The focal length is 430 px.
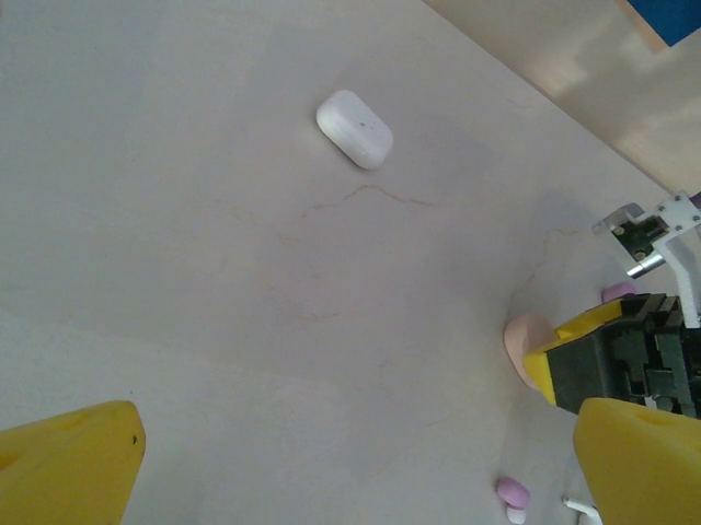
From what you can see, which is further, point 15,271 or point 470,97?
point 470,97

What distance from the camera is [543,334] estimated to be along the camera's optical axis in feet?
1.09

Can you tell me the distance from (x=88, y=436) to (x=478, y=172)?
0.39 metres

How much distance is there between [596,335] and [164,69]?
0.978 feet

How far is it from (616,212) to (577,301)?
0.19m

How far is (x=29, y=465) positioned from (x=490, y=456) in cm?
27.6

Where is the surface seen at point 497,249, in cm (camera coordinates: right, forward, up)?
(12.9, 37.7, 1.1)

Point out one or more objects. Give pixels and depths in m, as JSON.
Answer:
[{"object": "white case", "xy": [353, 128], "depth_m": 0.298}, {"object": "pink case", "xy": [523, 345], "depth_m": 0.325}, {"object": "purple earbud", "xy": [512, 490], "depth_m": 0.268}]

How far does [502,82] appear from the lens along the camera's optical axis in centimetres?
51.5

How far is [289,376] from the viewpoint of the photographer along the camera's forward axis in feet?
0.74

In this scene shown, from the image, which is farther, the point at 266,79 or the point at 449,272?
the point at 449,272

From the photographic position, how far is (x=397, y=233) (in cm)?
31.2

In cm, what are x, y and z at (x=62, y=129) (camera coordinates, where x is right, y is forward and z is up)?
(-13.9, 20.6, 6.4)

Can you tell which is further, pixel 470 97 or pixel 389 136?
pixel 470 97

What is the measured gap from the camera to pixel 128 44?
0.802ft

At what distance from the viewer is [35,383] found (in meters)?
0.16

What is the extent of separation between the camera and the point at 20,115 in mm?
197

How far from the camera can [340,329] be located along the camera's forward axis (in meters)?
0.25
